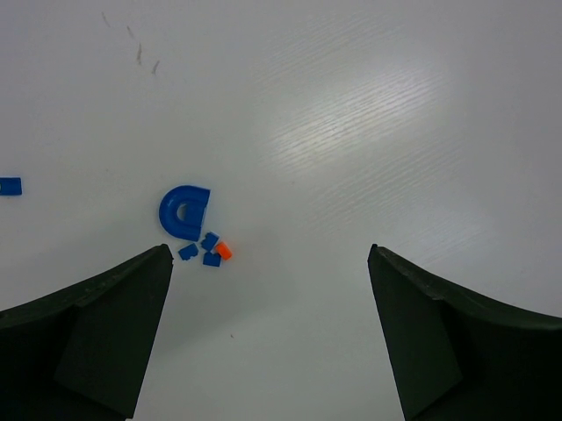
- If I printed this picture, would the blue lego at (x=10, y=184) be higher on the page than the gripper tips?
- yes
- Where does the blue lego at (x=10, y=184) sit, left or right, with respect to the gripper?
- left
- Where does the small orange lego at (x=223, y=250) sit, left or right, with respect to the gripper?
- left
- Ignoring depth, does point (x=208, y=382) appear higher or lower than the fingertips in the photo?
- lower
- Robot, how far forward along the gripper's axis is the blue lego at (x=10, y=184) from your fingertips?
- 13.0 cm
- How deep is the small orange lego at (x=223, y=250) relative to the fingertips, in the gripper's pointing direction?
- 9.7 cm
